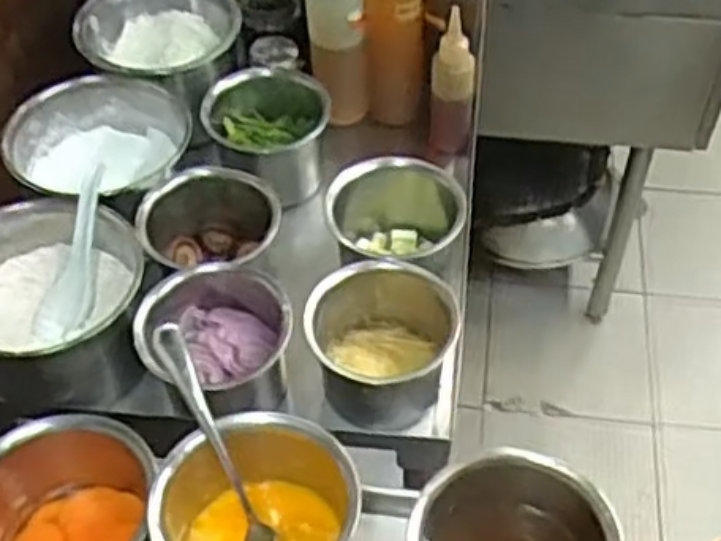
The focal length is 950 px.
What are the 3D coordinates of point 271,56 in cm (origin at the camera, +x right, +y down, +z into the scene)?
(-8.8, -21.3, 97.2)

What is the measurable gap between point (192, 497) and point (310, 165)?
411mm

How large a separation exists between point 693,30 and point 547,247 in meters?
0.469

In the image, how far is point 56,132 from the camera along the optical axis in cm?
91.0

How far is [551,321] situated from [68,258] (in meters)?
1.181

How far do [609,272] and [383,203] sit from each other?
1.045 meters

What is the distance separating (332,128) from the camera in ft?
3.363

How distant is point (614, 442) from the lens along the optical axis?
1.727 metres

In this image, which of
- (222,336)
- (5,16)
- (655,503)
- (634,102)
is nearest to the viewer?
(222,336)

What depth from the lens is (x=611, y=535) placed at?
53.4 centimetres

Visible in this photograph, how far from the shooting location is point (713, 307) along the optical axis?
1873 mm

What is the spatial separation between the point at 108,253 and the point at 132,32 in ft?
0.913

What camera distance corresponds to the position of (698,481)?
67.59 inches

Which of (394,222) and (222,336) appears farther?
(394,222)

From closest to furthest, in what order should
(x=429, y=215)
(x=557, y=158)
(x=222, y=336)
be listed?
(x=222, y=336) → (x=429, y=215) → (x=557, y=158)

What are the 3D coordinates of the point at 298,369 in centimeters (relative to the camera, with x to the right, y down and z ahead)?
(-5.3, 8.6, 82.1)

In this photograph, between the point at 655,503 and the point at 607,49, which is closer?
the point at 607,49

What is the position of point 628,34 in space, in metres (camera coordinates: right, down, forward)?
(0.374, -0.328, 1.332)

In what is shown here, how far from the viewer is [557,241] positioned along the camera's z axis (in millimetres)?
1664

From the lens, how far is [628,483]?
1.725 meters

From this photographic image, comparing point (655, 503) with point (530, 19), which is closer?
point (530, 19)

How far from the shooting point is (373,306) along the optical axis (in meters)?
0.806

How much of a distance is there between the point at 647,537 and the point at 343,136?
3.534ft
